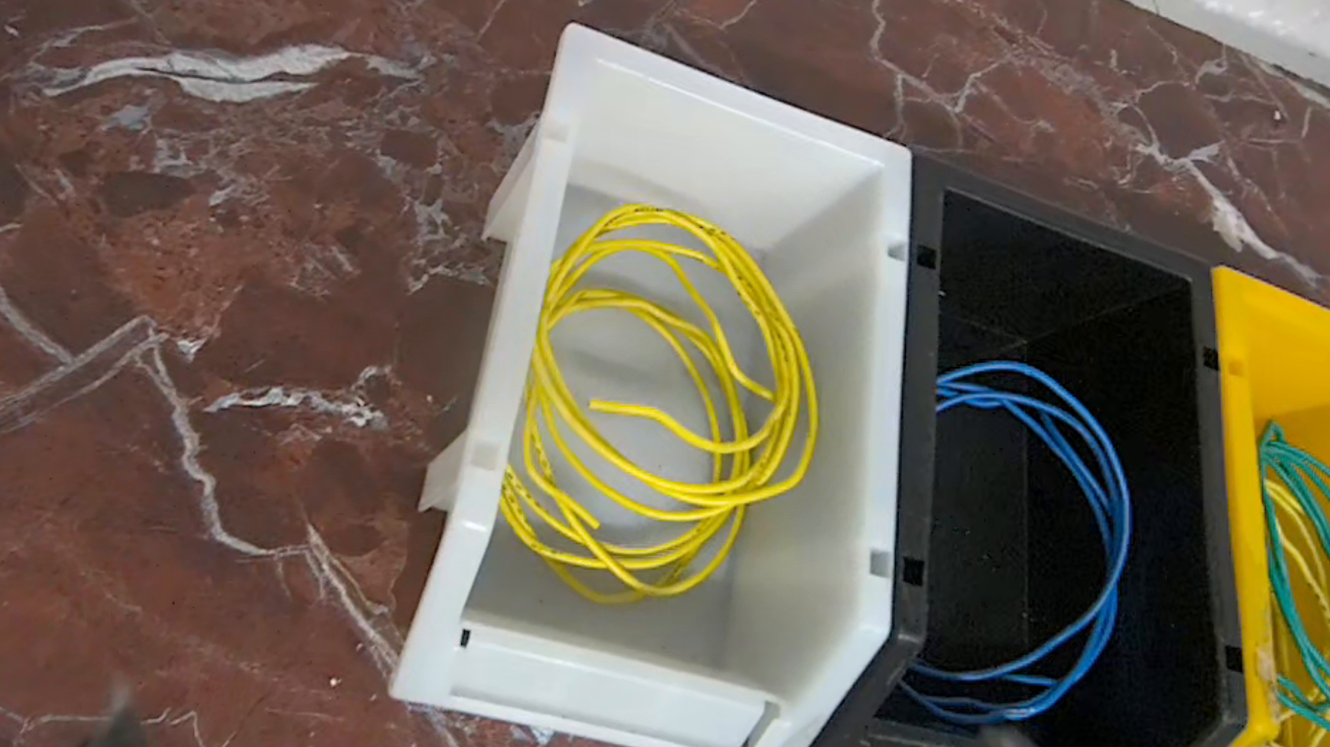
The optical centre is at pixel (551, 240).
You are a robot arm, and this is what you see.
The camera defines the axes x right, y down, z forward. What's the position of the yellow coil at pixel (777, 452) relative to it in centimetres?
Answer: [6.9, 5.9, 29.0]
